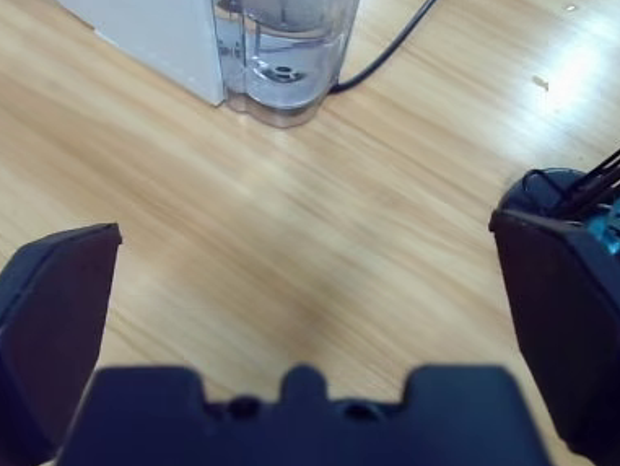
I need to know which of the spot at x=417, y=26 and the spot at x=324, y=90 is farther from the camera.
Answer: spot at x=417, y=26
How far apart are the spot at x=230, y=191 and the spot at x=122, y=354 in real space, point to point, in m?
Answer: 0.136
Give the 3D distance separating the spot at x=301, y=217 and the spot at x=324, y=90. [m]
Answer: 0.099
delta depth the spot at x=301, y=217 vs the spot at x=122, y=354, in m?
Answer: 0.048
Which one is closer to the lens, the spot at x=435, y=294 or the spot at x=503, y=124, in this image?
Answer: spot at x=435, y=294
Estimate how far the spot at x=435, y=294 lies from the spot at x=503, y=124 in the physical scene. [m]
Answer: 0.161
At what distance from the camera does the spot at x=230, y=191 appear, in m?
Answer: 0.361
